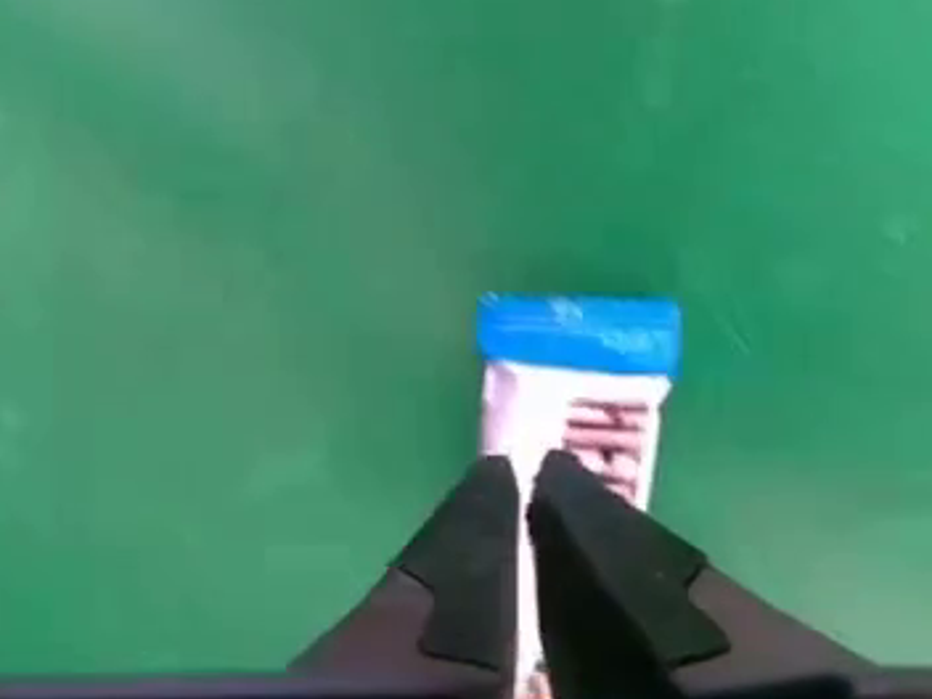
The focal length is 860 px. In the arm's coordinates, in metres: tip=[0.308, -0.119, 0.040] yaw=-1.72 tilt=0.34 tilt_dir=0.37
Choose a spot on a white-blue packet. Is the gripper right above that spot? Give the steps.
White-blue packet: at (573, 387)
Going straight down, the gripper lands at: (549, 441)
Offset right in the image ≈ 0.004 m
Offset up in the image ≈ 0.010 m
Image right, in the arm's axes = (cos(yaw), sin(yaw)) = (cos(-1.72), sin(-1.72)) = (-0.149, -0.989)
Image up, in the arm's axes = (-sin(yaw), cos(yaw)) = (0.989, -0.149)
Move = offset right × image right + offset up × image up = 0.004 × (-0.149, -0.989) + 0.010 × (0.989, -0.149) = (0.009, -0.005) m
Goal = tip + move = (0.308, -0.119) + (0.009, -0.005) = (0.317, -0.124) m
Distance to move = √(0.009² + (-0.005)²) = 0.010 m
Lined up (within 0.02 m)? 0.010 < 0.02, so yes
